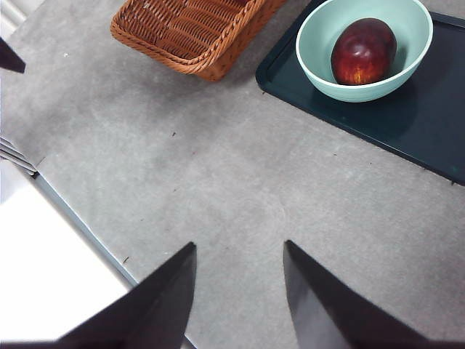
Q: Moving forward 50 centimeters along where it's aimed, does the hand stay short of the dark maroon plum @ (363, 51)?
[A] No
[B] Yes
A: A
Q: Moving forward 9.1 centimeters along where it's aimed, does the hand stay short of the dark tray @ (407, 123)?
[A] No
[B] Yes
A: B
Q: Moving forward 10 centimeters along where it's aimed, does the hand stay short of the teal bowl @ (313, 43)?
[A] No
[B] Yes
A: B
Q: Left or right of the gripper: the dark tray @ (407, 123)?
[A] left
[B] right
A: B
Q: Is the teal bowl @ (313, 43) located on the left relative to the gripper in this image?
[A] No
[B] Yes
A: A
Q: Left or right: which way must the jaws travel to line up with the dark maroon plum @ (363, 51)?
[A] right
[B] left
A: A
